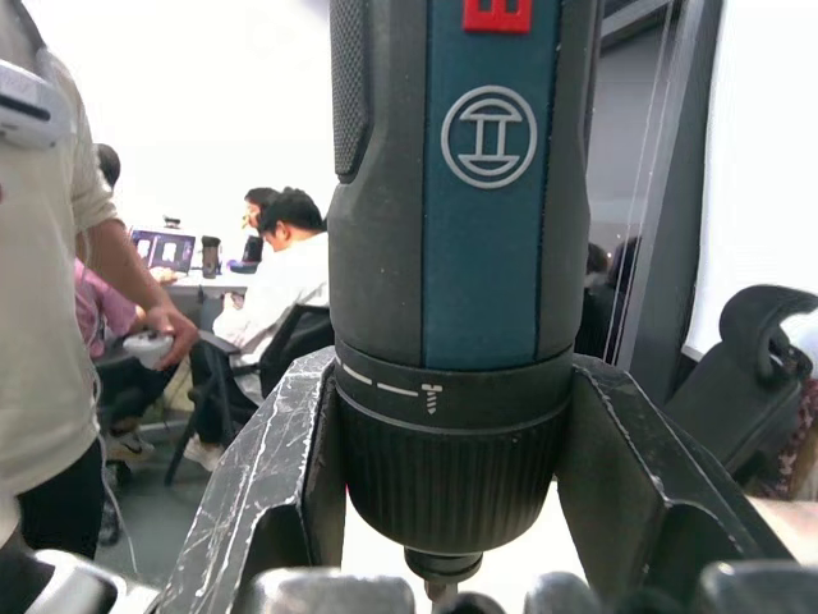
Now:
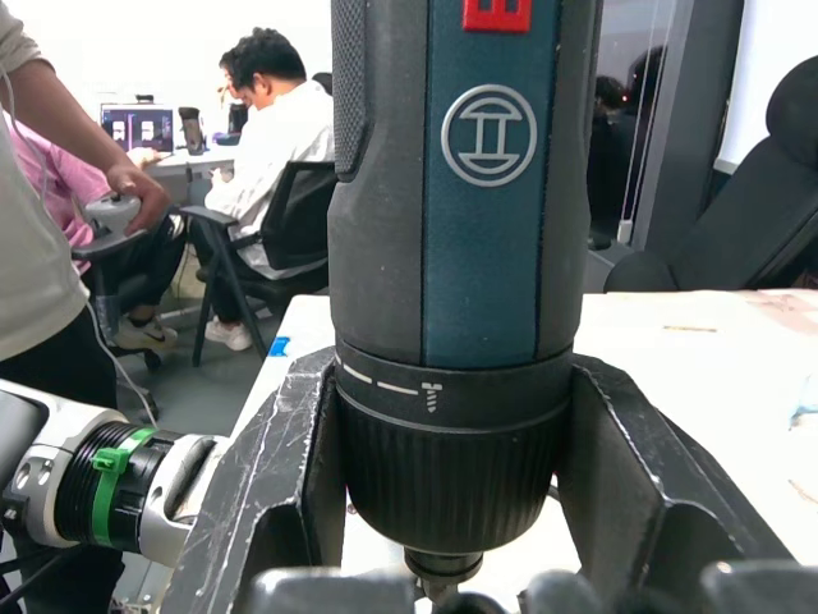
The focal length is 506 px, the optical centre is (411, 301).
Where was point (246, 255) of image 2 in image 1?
[241, 382]
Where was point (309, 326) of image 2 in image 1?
hidden
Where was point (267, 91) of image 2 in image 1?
[286, 237]
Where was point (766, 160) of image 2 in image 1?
[720, 362]
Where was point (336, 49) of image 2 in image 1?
on the gripper
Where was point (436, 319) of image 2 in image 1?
moved
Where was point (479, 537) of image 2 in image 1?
on the gripper
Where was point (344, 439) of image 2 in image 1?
on the gripper
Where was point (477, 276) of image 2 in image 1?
moved
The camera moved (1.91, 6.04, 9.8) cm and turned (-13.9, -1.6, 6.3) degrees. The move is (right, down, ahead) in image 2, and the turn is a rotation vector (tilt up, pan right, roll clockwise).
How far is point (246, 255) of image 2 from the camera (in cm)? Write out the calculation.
Match in image 1: (241, 382)
Lens distortion: small
Without the rotation = (241, 382) rotated by (13.9, 1.6, -6.3) degrees = (262, 276)
Disparity in y = 276 − 255 = 21 px
Pixels from centre = 276 − 301 = -25 px
Depth = (focal length × move down − pixels from centre × move ahead) / disparity = (506 × 6.04 − (-25) × 9.8) / 21 = (3056.24 − (-245)) / 21 = 3301.24 / 21 = 157.2 cm
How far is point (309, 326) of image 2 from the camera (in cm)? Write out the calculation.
Match in image 1: hidden, so can't triangulate
Depth by eye ≈ 56.9 cm
